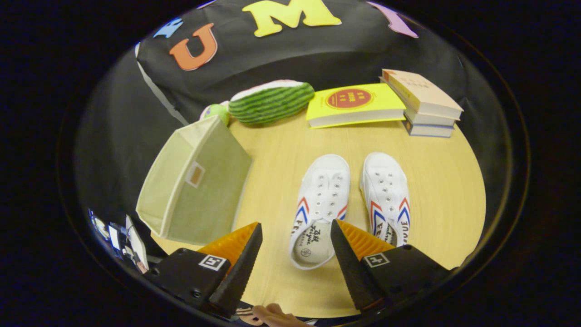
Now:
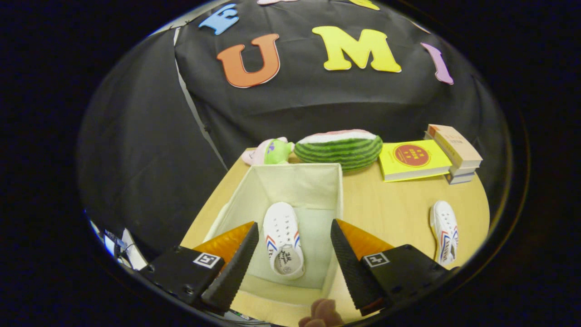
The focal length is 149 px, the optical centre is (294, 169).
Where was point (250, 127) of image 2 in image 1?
[206, 99]
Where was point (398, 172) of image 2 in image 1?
[322, 116]
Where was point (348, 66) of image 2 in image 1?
[279, 29]
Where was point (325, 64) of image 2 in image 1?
[255, 33]
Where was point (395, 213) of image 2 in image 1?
[310, 162]
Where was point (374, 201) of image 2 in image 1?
[290, 149]
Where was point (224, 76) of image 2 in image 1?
[178, 65]
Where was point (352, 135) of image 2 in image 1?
[268, 85]
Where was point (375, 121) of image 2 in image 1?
[316, 72]
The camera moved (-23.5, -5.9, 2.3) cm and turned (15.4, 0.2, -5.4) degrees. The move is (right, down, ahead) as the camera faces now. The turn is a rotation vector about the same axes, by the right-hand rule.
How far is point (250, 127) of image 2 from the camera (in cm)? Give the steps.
Same point in image 1: (206, 99)
Lens distortion: too large to triangulate
Depth by eye: about 73.1 cm
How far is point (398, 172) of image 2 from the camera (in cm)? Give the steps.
Same point in image 1: (322, 116)
Lens distortion: too large to triangulate
Depth by eye: about 37.7 cm
